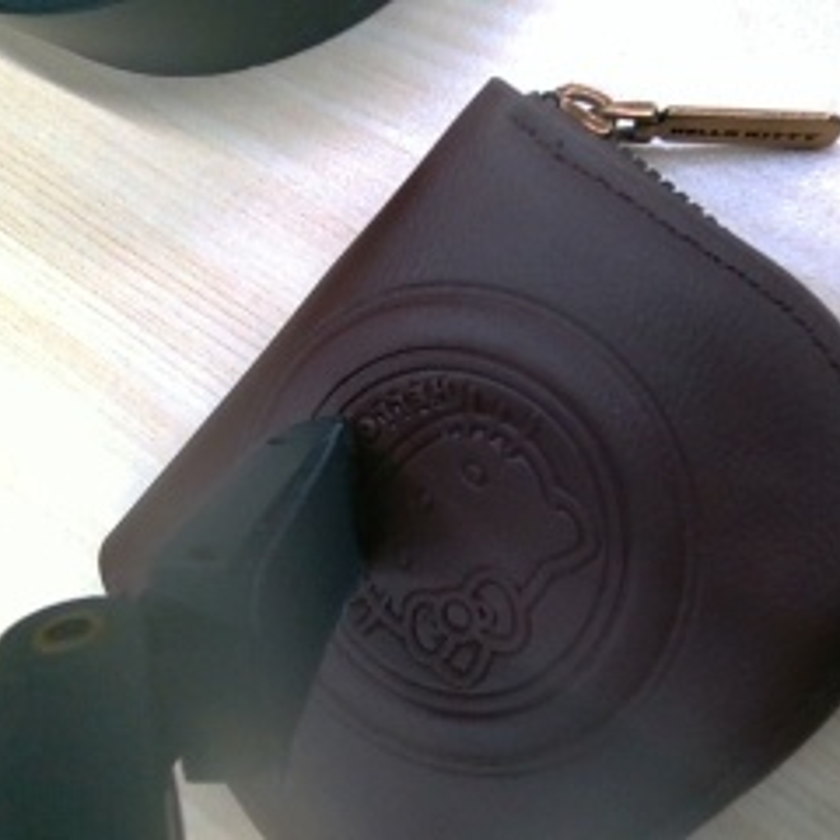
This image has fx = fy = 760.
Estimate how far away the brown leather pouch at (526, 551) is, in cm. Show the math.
Real span ≈ 8.6 cm
Edge pixels: (275, 342), (778, 761)
Span in pixels = √((778 − 275)² + (761 − 342)²) = 655 px
Distance = focal length × real span ÷ span in pixels = 760 × 8.6 ÷ 655 = 10.0 cm
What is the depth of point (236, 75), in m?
0.132
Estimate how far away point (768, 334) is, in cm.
8.7
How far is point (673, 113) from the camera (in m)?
0.106
